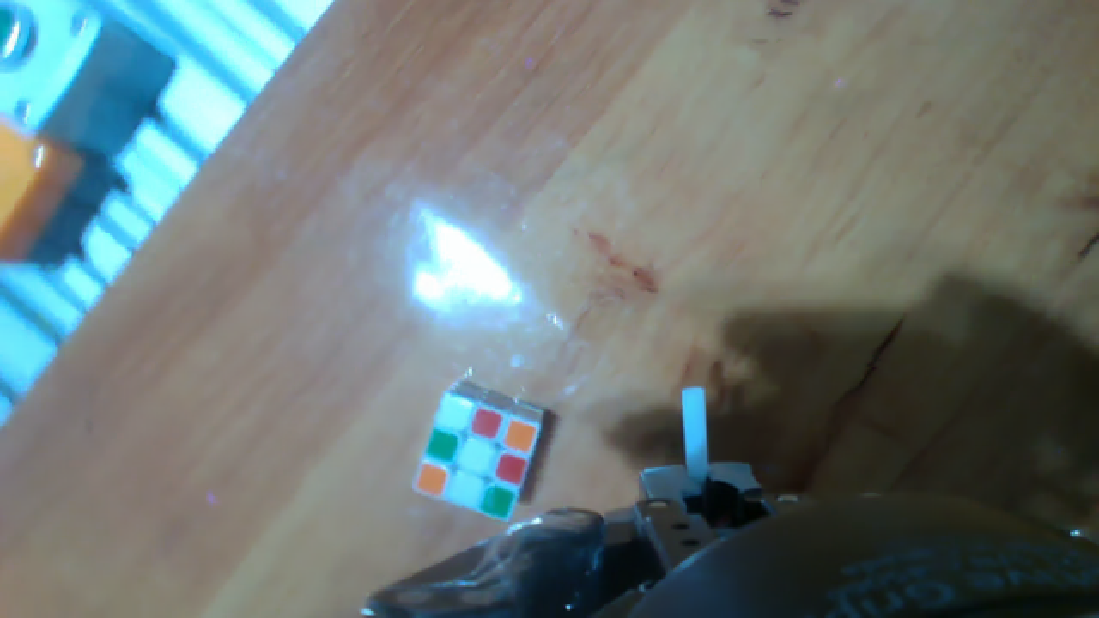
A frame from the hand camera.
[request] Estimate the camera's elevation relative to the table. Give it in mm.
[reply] 465
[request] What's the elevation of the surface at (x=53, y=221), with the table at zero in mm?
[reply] 16
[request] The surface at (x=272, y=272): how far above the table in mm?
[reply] 0
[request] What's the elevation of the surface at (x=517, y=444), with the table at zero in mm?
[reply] 55
